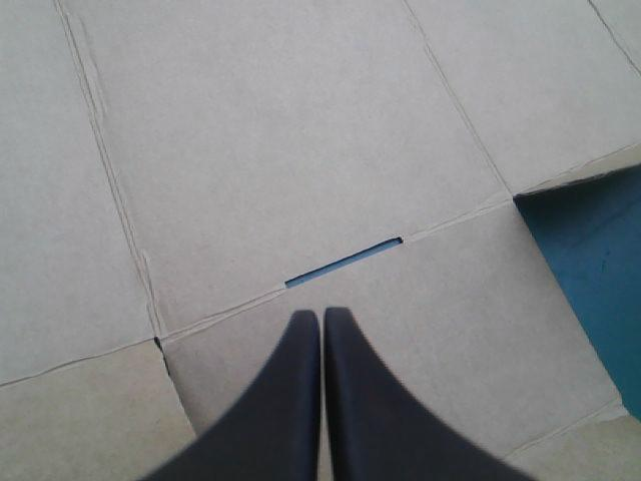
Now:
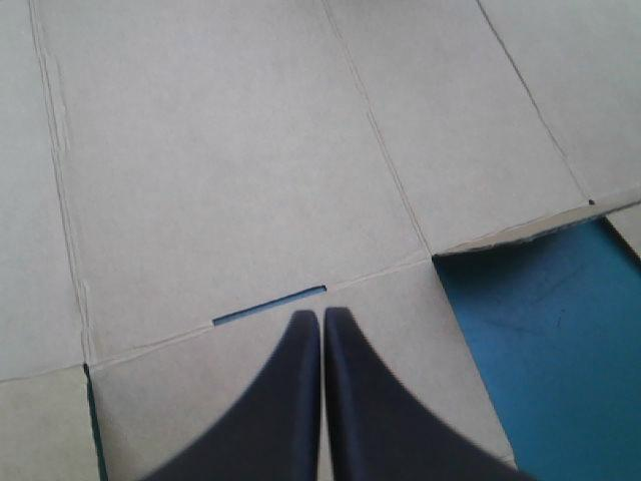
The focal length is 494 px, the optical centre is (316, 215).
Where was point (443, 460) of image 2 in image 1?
on the gripper
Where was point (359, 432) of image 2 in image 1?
on the gripper
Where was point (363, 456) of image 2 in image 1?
on the gripper
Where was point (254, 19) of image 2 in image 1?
out of view
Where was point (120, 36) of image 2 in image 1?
out of view
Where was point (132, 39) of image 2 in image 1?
out of view
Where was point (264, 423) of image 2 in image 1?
on the gripper
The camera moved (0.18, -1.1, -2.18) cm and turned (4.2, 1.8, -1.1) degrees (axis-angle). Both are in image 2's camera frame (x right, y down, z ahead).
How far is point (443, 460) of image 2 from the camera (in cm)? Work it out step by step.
Same point in image 1: it moves with the camera, so can't triangulate
Depth ≈ 6.1 cm
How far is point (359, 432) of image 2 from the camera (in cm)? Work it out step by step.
Same point in image 1: it moves with the camera, so can't triangulate
Depth ≈ 6.8 cm
